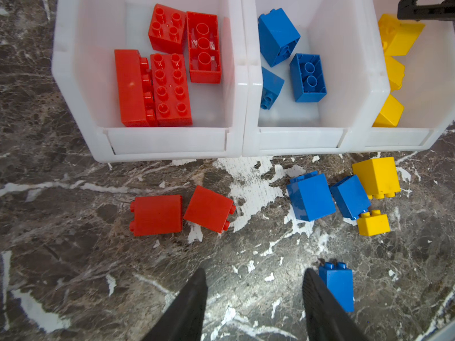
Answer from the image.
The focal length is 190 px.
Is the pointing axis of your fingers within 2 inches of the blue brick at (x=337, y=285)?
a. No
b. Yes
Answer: a. No
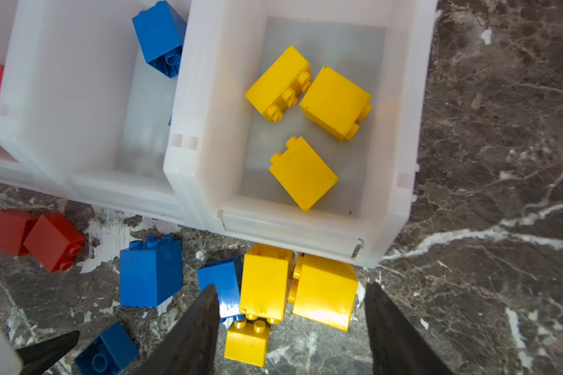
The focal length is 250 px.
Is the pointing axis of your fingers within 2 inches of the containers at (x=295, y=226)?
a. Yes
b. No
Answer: a. Yes
